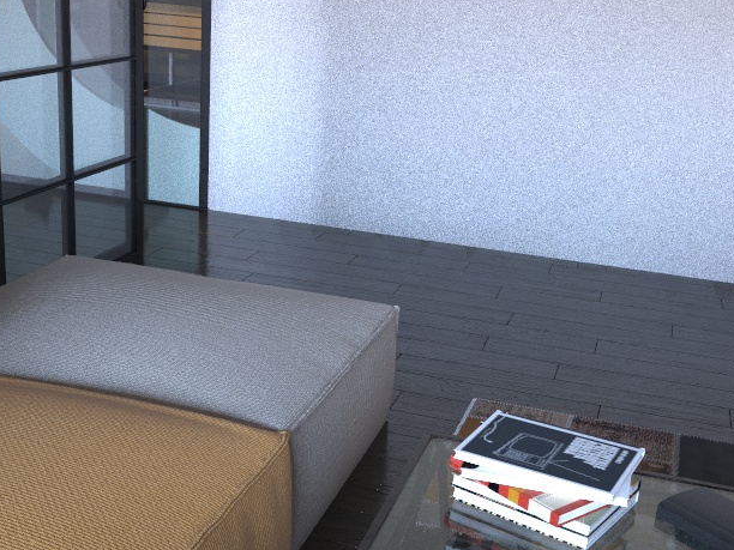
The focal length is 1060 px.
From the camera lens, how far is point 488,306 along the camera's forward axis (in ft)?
13.3

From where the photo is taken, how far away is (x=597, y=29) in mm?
4473

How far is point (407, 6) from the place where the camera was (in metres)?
4.67

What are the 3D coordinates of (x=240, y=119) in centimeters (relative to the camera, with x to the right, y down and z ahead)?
(-59, -73, 503)

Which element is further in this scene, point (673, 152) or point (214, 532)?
point (673, 152)

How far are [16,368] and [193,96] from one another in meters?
2.99

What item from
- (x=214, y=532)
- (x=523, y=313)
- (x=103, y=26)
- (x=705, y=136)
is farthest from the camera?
(x=705, y=136)

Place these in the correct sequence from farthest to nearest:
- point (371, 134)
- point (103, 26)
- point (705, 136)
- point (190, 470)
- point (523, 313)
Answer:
point (371, 134) → point (705, 136) → point (523, 313) → point (103, 26) → point (190, 470)

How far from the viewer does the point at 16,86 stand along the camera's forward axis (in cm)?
331

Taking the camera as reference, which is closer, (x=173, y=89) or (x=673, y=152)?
(x=673, y=152)

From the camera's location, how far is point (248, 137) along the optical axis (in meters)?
5.05

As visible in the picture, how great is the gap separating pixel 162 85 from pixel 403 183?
126 centimetres

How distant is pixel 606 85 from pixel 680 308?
3.33ft

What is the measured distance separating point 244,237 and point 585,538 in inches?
130

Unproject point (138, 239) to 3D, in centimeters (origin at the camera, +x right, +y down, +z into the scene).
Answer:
(-90, -14, 420)

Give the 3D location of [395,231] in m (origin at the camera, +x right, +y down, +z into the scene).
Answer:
(0.13, -0.20, 4.96)

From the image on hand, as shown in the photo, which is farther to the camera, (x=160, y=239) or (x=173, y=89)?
(x=173, y=89)

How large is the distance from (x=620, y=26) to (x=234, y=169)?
6.18 ft

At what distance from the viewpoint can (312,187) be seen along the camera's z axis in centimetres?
502

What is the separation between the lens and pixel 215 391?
223 centimetres

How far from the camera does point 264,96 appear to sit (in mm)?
4968

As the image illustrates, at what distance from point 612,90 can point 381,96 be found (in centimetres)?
101

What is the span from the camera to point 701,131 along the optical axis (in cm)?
446
